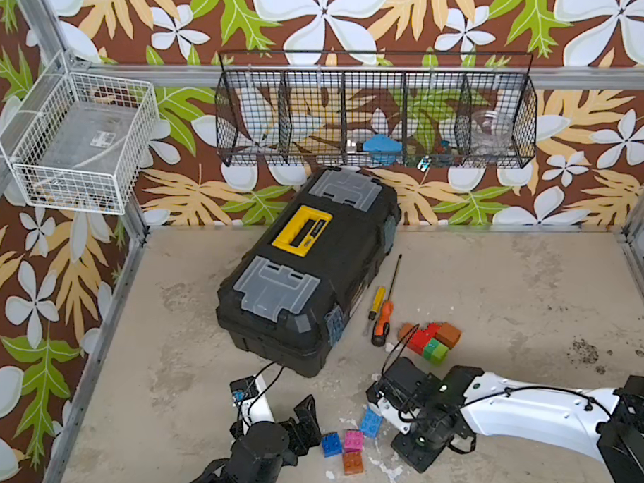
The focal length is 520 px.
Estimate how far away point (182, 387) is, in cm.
97.3
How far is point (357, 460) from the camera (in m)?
0.871
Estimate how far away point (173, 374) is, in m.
0.990
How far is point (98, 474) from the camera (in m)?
0.876
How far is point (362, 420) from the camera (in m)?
0.924
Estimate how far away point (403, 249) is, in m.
1.197
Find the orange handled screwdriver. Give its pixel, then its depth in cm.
(384, 316), 106.0 cm
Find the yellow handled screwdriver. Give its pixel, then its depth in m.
(379, 296), 1.092 m
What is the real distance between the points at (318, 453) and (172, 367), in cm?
33.9
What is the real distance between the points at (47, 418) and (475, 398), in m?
0.758
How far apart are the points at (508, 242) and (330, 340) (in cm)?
52.7
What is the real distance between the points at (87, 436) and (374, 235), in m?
0.639
